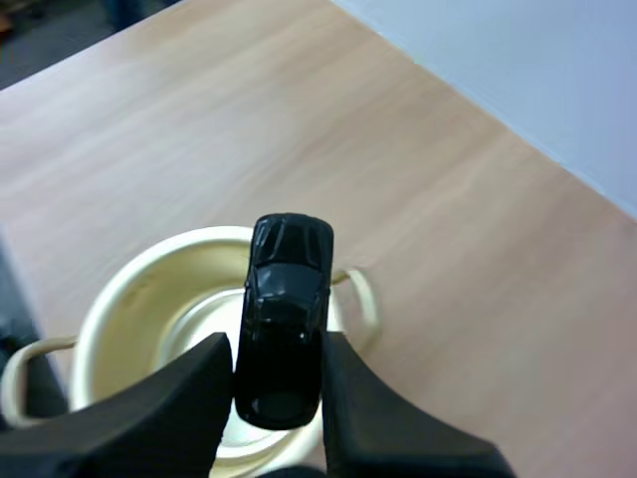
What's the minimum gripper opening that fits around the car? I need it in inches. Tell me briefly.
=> For the car, the width is 1.0 inches.
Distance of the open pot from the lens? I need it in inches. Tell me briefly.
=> The depth of the open pot is 10.2 inches.
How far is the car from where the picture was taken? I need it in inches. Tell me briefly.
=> In camera coordinates, the car has a depth of 4.4 inches.
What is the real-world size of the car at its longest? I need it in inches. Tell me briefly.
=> Measured end to end, the car is approximately 2.6 inches.
